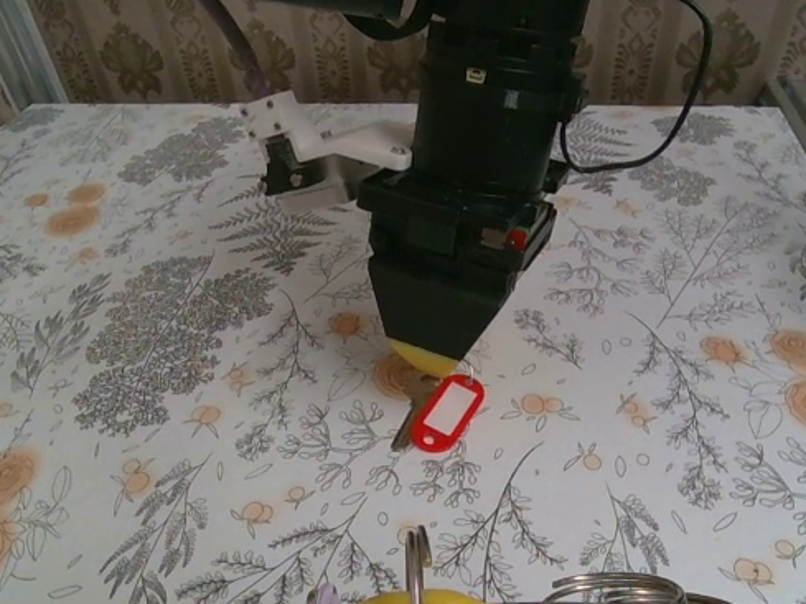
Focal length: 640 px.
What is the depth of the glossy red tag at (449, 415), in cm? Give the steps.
True size ≈ 2.2 cm
Endpoints: (430, 401), (466, 427)
Size in the image = √((466 - 430)² + (427 - 401)²) = 44 px
Distance from the camera = focal length · true size / size in the image = 640 · 2.2 / 44 = 32.0 cm
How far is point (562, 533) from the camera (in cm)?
26.4
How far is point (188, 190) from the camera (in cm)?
49.5
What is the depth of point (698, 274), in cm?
37.9
